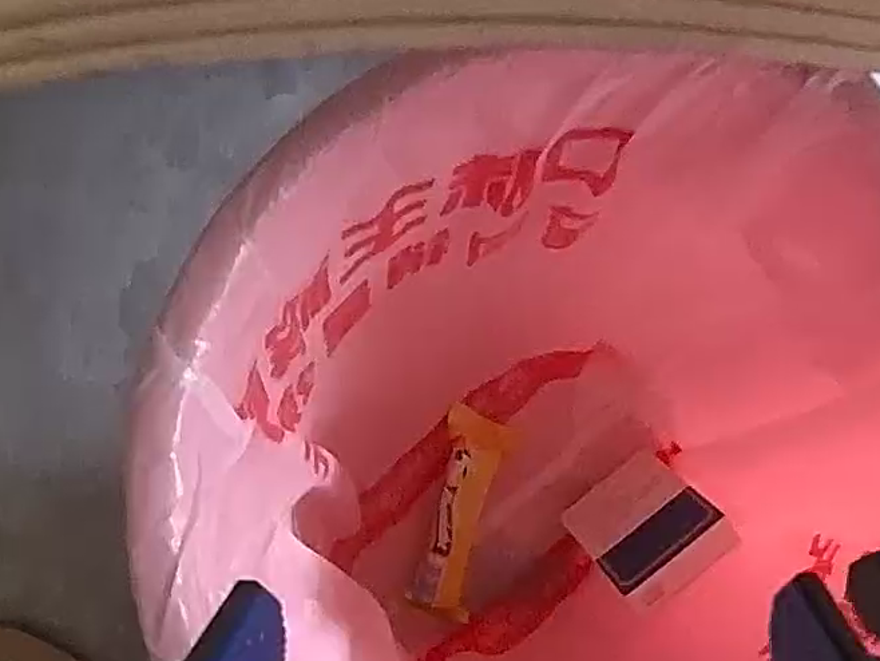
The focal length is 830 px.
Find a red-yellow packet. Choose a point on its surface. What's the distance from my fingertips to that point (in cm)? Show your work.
Where the fingertips would meet: at (532, 599), depth ≈ 13.1 cm
Red-yellow packet: at (478, 444), depth ≈ 40.9 cm
Ahead = object depth - fingertip depth = 40.9 - 13.1 = 27.8 cm
Right of the fingertips ≈ -2.7 cm
Down from the fingertips ≈ -0.5 cm
Total distance = √(ahead² + right² + down²) = √(27.8² + (-2.7)² + (-0.5)²) = 27.9 cm
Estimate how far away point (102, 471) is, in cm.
40.6
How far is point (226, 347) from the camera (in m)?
0.18
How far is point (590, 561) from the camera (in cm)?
42.7
